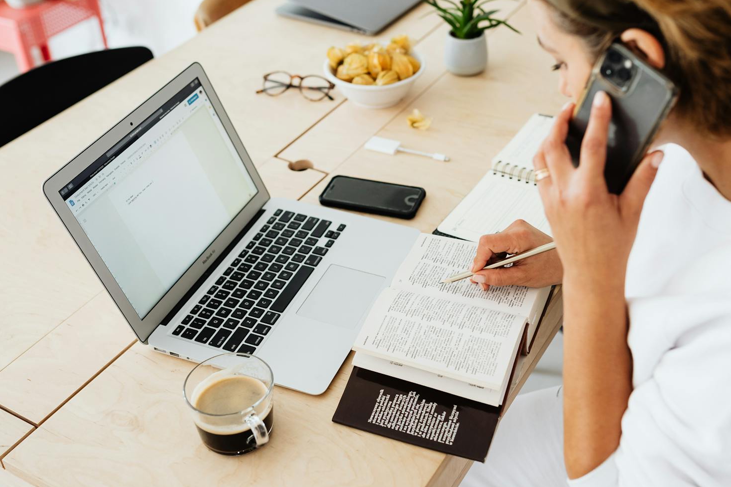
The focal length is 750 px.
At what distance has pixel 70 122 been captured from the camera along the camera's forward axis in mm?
1507

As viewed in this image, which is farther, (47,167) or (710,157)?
(47,167)

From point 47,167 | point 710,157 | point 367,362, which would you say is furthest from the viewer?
point 47,167

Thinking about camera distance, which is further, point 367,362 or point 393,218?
point 393,218

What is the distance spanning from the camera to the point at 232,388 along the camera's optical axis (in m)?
0.90

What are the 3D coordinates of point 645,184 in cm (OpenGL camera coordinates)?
(30, 6, -79)

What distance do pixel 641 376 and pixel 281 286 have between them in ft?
1.67

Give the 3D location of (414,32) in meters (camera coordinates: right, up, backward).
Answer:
(0.11, 0.50, -1.75)

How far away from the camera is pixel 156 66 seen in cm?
168

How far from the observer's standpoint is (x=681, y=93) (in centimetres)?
72

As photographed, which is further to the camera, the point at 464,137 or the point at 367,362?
the point at 464,137

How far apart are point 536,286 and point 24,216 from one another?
0.86 meters

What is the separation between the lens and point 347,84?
4.73ft

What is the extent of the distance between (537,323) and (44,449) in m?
0.65

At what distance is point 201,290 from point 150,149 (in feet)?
0.69

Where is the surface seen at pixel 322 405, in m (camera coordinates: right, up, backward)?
(-0.05, -0.20, -0.93)

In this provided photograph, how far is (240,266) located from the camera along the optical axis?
1119 mm

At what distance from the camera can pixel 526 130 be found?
4.50 feet

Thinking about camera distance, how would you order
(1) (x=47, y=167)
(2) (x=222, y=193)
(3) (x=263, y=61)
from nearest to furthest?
(2) (x=222, y=193) → (1) (x=47, y=167) → (3) (x=263, y=61)

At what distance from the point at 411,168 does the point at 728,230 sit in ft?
2.14

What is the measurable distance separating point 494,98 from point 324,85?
0.36m

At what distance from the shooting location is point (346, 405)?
92cm

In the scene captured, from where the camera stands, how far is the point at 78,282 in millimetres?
1140
